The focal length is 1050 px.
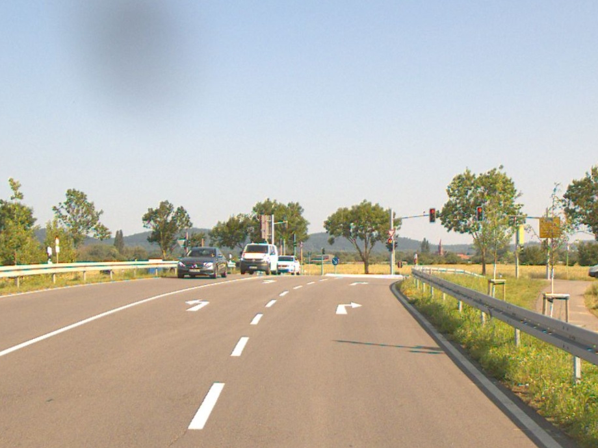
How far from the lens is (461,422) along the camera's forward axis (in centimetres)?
952

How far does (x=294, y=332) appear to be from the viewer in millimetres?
18964

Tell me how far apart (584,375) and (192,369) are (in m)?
4.82

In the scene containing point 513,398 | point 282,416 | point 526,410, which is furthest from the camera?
point 513,398

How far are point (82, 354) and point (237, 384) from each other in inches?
150

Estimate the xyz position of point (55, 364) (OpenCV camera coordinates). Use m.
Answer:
(-3.11, 1.72, 13.46)

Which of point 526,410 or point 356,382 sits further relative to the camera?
point 356,382

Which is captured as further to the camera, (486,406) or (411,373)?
(411,373)

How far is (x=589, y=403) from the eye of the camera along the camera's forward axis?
9.37 meters

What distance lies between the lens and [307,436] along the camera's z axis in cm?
860

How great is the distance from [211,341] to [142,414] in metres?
7.28

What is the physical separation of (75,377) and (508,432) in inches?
218

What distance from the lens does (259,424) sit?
9.18m

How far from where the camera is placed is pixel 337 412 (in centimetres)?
993

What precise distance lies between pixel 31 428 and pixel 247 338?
8.98 metres

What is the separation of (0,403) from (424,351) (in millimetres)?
7429

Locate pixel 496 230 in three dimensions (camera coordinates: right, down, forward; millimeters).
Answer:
(8075, 263, 42710)

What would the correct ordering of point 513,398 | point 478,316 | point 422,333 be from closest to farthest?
point 513,398 → point 422,333 → point 478,316

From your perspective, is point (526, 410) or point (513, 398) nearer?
point (526, 410)

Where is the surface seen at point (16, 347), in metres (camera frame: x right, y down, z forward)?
(-4.16, 1.74, 15.54)

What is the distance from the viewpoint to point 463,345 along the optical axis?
55.7 feet

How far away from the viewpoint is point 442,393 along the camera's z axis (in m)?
11.3

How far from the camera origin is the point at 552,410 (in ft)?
32.7
